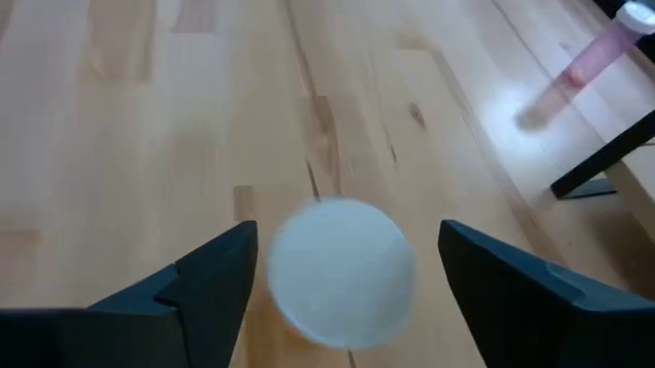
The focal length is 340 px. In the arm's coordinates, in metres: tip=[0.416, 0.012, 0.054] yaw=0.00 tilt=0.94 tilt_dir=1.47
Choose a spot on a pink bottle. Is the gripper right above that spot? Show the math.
Pink bottle: at (630, 25)
Going straight down, the gripper lands at: (330, 291)
Offset right in the image ≈ 0.211 m
Offset up in the image ≈ 0.181 m
Image right, in the arm's axes = (cos(yaw), sin(yaw)) = (cos(0.00), sin(0.00)) = (1.000, 0.000)
Image up, in the arm's axes = (-sin(yaw), cos(yaw)) = (0.000, 1.000)
Move = offset right × image right + offset up × image up = 0.211 × (1.000, 0.000) + 0.181 × (0.000, 1.000) = (0.211, 0.181) m
Target = tip + move = (0.416, 0.012) + (0.211, 0.181) = (0.627, 0.193) m
Distance to move = √(0.211² + 0.181²) = 0.278 m
Lined up (within 0.02 m)? 0.278 ≥ 0.02, so no
